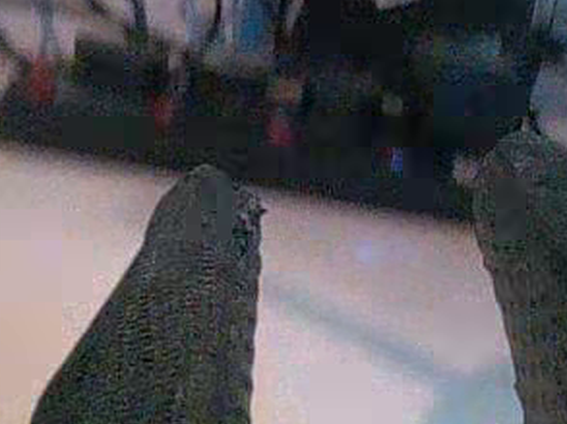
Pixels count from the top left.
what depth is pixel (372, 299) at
approximately 27.6 centimeters
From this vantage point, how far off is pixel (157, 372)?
approximately 6.6 centimeters
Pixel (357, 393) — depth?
approximately 22.2 centimeters
